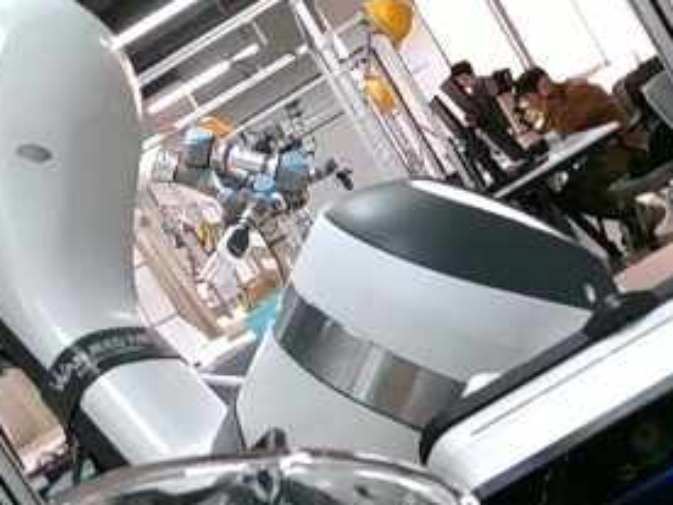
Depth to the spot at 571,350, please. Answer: 24 centimeters.
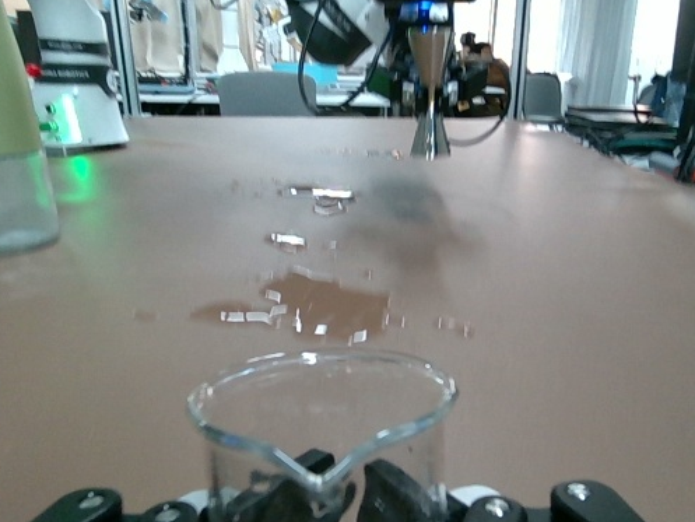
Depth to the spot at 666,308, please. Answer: 38 centimeters.
